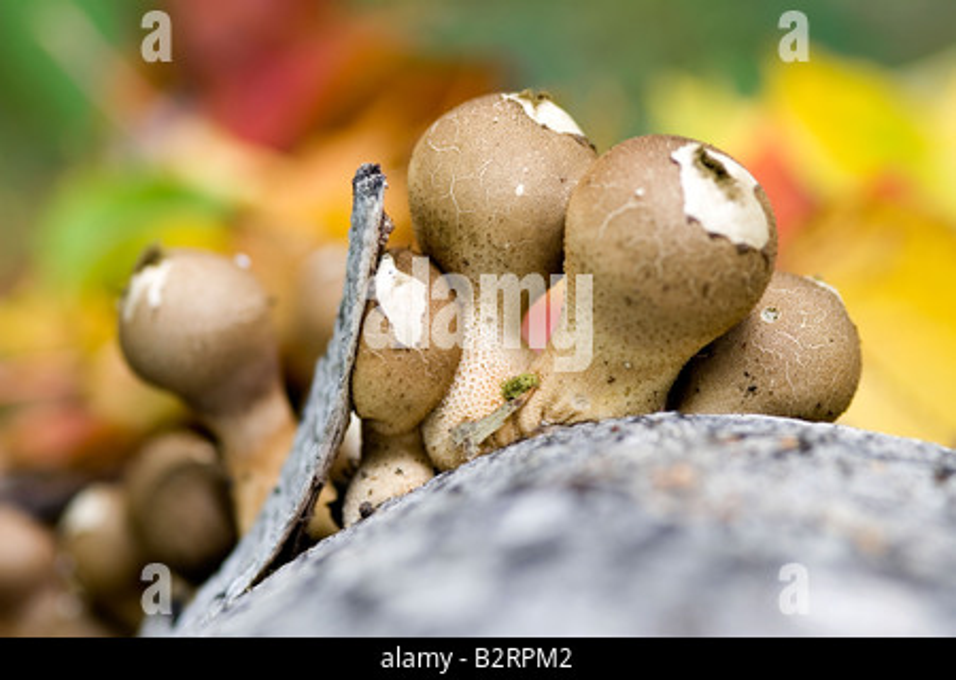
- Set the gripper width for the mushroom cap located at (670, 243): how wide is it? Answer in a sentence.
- The mushroom cap located at (670, 243) is roughly 2.8 centimeters across.
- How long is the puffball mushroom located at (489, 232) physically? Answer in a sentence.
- The longest visible dimension of the puffball mushroom located at (489, 232) is 5.2 centimeters.
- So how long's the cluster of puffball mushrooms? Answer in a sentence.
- Measured along its longest side, the cluster of puffball mushrooms is about 9.8 centimeters.
